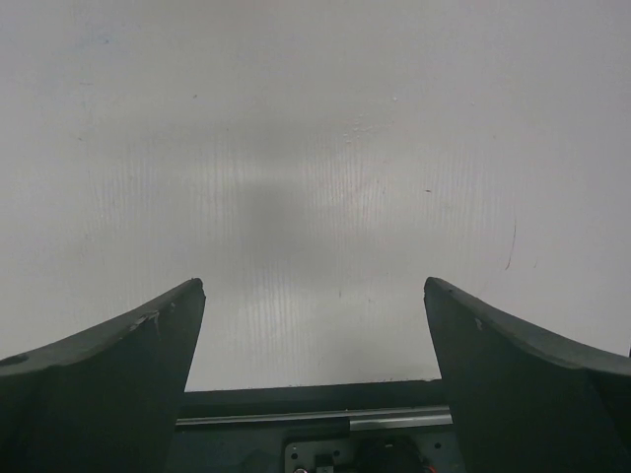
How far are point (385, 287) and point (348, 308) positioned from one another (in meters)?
0.039

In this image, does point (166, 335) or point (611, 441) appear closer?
point (611, 441)

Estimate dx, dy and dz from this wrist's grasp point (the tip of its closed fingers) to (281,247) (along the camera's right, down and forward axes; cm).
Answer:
(-2.9, -1.2, 18.5)

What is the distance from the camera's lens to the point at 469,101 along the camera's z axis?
33.0cm

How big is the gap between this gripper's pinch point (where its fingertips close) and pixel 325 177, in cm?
19.3

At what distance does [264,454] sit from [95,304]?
8.21 inches

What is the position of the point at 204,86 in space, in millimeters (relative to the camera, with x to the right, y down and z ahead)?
(-90, -125, 308)

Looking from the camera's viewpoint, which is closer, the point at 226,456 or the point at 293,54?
the point at 293,54

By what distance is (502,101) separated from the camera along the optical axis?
1.091 feet

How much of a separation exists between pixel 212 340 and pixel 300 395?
9.7cm

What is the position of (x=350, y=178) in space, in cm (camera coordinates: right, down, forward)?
(2.9, -5.4, 33.0)

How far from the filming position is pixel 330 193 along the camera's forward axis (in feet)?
1.085

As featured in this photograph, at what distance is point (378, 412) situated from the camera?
36.9 cm

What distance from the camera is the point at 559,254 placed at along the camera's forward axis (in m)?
0.360

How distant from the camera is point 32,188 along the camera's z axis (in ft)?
1.009

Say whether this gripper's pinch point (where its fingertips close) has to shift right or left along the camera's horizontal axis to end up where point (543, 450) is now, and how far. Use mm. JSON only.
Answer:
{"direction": "right", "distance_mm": 45}

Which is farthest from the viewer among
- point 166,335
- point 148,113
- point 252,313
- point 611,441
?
point 252,313

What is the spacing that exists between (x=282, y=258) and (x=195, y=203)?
87mm

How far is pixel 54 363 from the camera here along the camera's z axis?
7.0 cm

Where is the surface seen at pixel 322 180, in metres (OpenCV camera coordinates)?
(0.005, -0.052, 0.328)

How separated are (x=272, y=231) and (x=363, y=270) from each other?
88mm

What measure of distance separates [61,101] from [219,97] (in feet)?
0.402

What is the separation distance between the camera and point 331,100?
319 millimetres

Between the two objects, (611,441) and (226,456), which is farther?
(226,456)

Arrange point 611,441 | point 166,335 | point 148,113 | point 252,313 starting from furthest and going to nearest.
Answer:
point 252,313 → point 148,113 → point 166,335 → point 611,441

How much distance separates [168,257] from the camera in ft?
1.070

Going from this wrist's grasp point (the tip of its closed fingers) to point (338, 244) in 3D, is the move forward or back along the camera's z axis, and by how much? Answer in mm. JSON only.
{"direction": "forward", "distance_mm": 189}
